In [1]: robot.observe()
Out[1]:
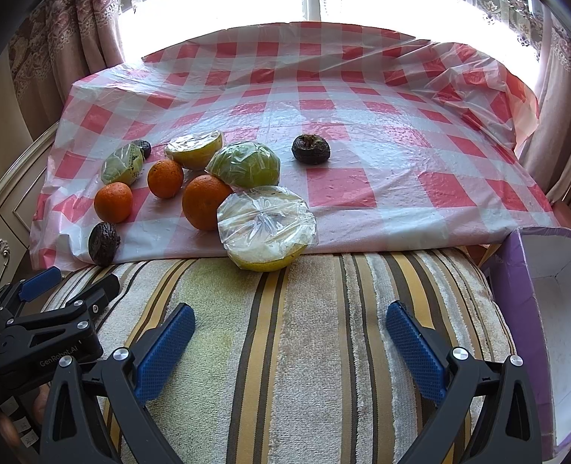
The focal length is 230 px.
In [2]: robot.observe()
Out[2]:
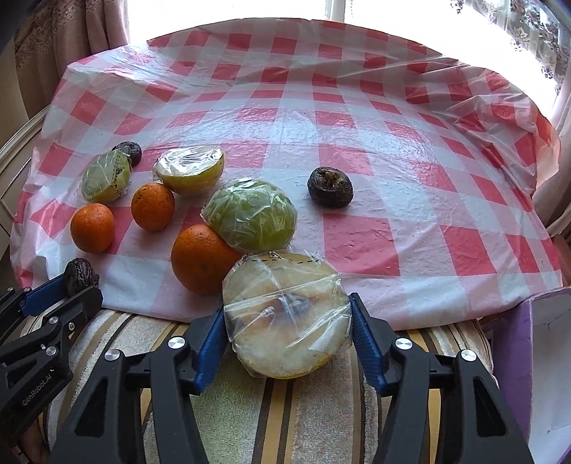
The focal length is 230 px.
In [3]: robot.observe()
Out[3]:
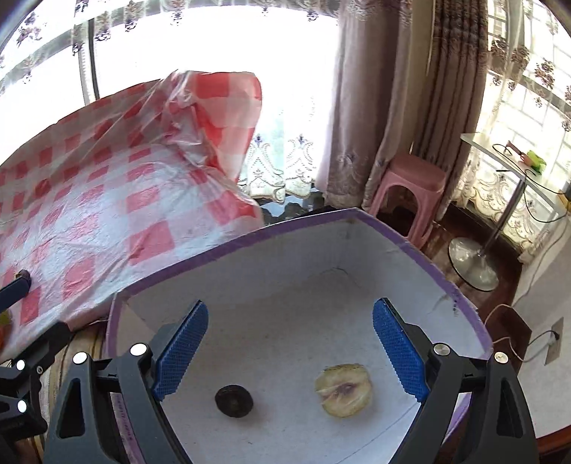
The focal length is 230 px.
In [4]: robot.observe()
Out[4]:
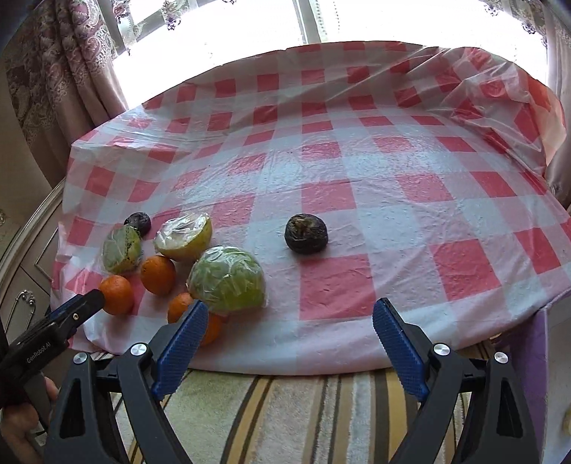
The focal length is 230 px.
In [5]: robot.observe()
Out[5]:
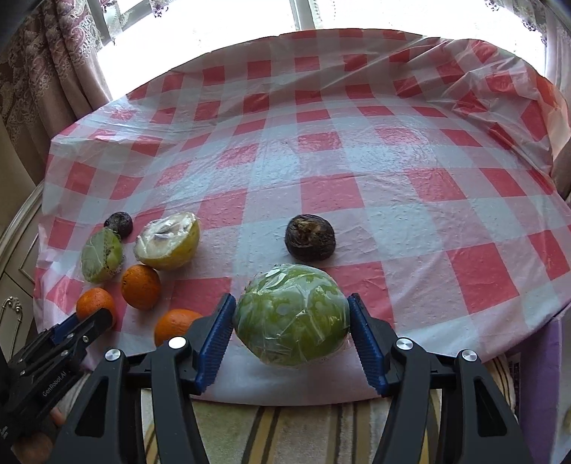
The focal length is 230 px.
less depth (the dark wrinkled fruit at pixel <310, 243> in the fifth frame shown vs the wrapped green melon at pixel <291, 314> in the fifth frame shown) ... the wrapped green melon
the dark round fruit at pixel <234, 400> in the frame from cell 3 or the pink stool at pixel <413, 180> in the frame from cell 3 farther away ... the pink stool
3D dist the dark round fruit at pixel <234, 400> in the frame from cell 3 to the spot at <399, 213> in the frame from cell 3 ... 138.7 centimeters
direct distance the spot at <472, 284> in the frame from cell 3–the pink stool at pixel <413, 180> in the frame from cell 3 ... 72.1 centimeters
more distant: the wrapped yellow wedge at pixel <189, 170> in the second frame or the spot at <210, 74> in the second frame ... the spot at <210, 74> in the second frame
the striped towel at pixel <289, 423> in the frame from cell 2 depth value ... 7.7 centimeters
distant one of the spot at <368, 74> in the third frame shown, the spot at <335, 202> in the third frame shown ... the spot at <335, 202> in the third frame shown
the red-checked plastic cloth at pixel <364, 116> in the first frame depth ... 29.9 centimeters
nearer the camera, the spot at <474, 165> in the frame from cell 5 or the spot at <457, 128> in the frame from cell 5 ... the spot at <474, 165> in the frame from cell 5
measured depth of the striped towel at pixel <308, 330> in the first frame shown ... 10.0 centimeters
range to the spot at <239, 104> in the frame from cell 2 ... 33.8 centimeters
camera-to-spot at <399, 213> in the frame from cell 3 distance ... 130.9 centimeters
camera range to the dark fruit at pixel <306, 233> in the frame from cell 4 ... 18.7 centimeters
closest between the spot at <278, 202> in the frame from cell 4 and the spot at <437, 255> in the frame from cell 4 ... the spot at <437, 255> in the frame from cell 4
